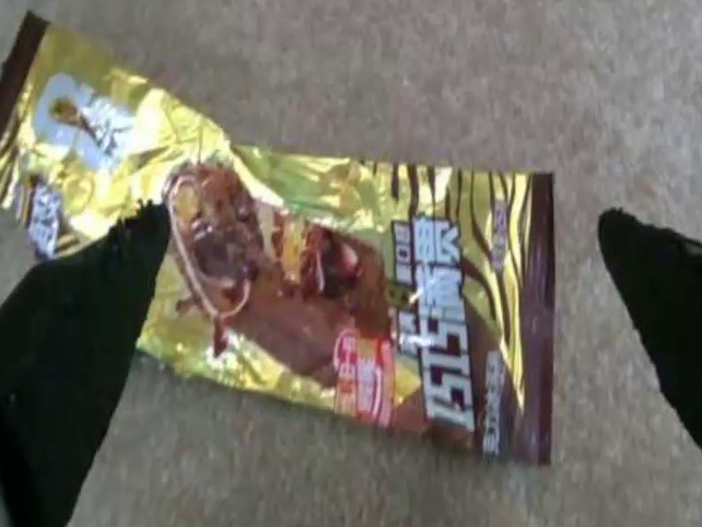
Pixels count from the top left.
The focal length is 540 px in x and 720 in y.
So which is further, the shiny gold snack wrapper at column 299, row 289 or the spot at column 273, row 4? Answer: The spot at column 273, row 4.
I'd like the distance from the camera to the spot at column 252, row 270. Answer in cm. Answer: ~19.5 cm.
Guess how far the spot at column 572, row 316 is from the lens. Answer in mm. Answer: ~209 mm.
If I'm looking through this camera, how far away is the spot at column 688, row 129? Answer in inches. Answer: ~10.1 in.
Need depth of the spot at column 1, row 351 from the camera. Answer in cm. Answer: ~7.5 cm.
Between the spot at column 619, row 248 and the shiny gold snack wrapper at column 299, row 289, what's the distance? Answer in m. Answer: ~0.112 m.
